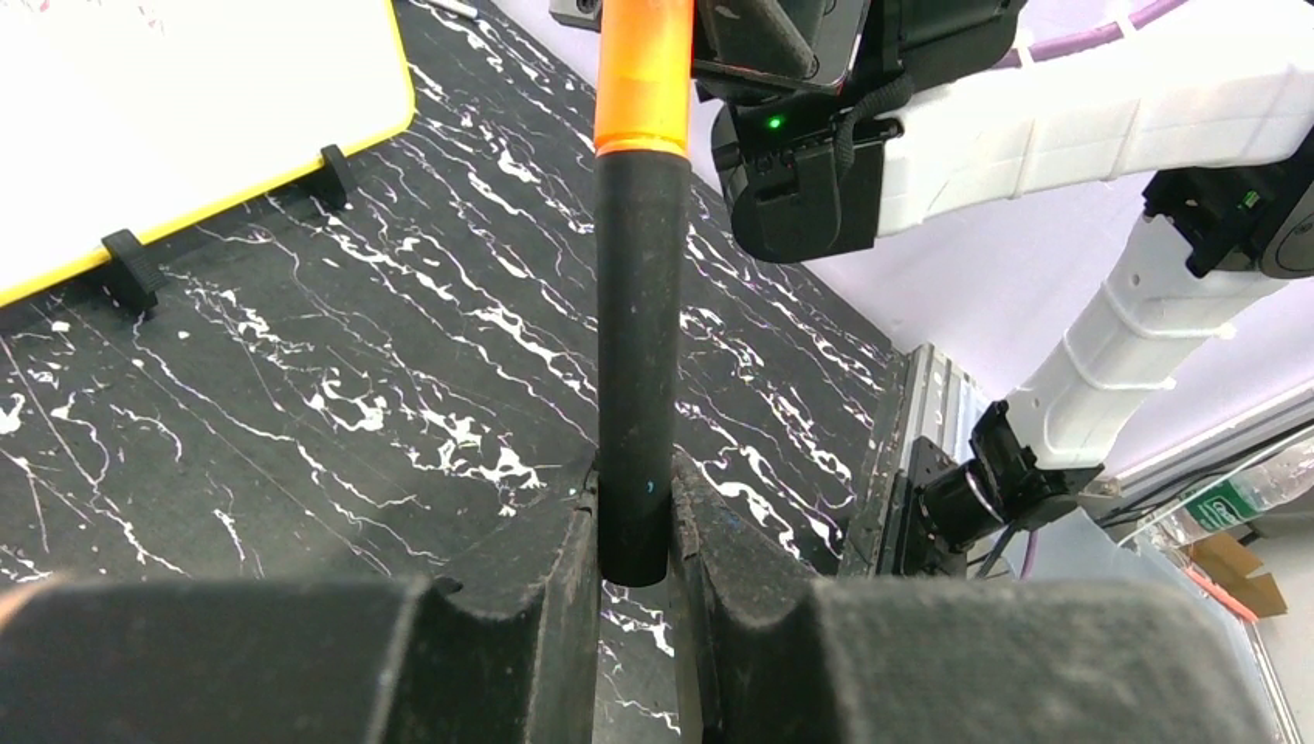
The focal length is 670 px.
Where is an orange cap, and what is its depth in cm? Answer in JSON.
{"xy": [640, 123], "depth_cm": 11.4}
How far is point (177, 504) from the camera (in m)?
0.299
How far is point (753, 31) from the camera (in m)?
0.143
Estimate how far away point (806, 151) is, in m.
0.255
